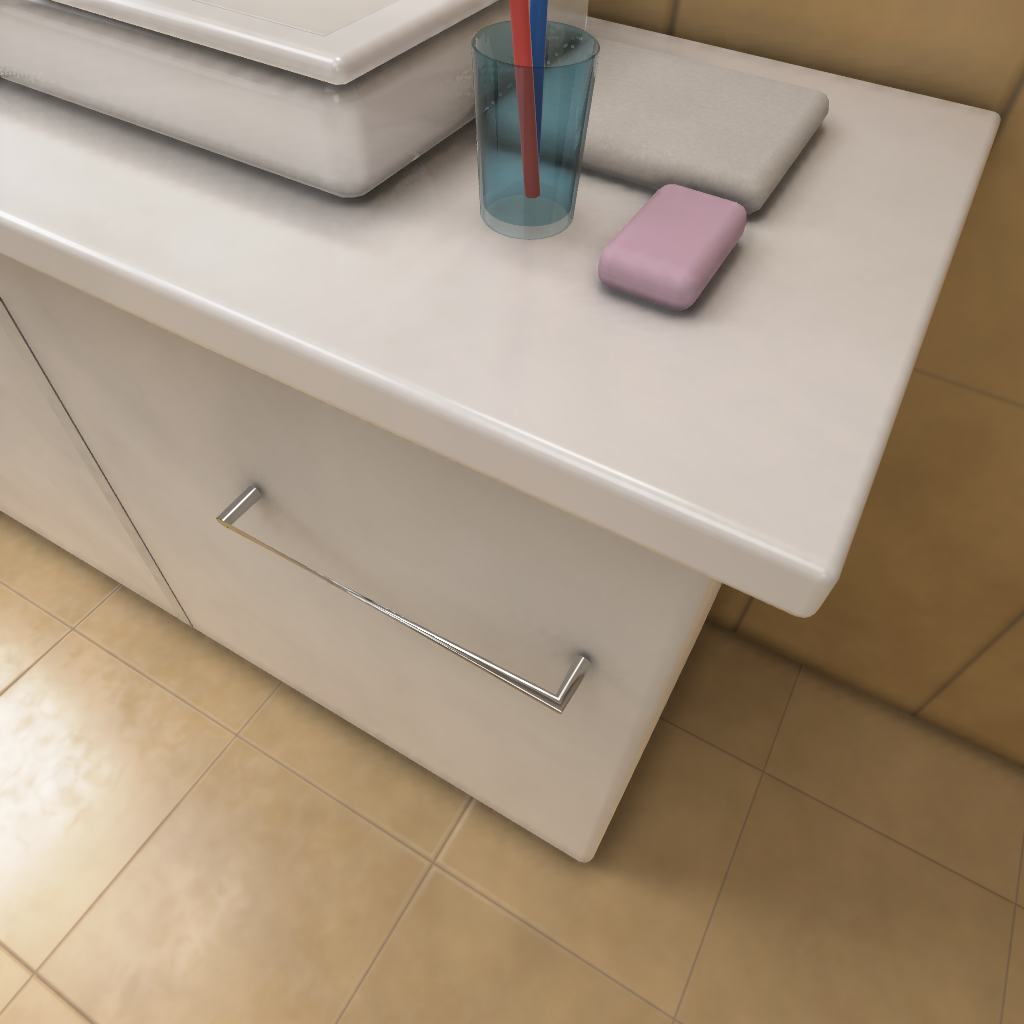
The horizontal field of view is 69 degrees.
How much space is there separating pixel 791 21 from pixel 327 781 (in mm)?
1074

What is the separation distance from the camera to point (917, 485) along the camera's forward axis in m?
0.903

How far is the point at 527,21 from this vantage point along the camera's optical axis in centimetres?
38.3

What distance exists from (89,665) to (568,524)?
1027 millimetres

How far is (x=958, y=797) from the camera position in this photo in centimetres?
111.6

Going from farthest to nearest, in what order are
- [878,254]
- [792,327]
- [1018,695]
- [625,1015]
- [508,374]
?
[1018,695] → [625,1015] → [878,254] → [792,327] → [508,374]

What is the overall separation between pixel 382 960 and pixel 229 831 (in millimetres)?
280

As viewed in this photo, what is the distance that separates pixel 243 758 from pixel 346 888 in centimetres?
25.1

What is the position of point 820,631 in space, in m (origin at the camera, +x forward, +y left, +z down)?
(1.170, -0.485, 0.188)

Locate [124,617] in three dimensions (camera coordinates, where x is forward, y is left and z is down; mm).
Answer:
(1262, 657, 179)

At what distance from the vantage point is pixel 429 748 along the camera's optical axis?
1026mm

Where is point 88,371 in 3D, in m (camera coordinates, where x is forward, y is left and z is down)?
(0.751, 0.427, -0.142)

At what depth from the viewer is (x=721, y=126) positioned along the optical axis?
0.518 metres

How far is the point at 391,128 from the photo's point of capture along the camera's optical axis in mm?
468

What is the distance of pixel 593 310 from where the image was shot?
1.380 ft

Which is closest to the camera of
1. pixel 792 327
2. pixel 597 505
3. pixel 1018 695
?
pixel 597 505

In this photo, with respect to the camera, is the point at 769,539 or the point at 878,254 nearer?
the point at 769,539

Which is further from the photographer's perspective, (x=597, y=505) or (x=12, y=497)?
(x=12, y=497)

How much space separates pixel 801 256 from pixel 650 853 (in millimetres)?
870

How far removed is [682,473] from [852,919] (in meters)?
0.953

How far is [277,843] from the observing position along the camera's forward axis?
1044 mm

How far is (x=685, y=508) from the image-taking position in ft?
1.090
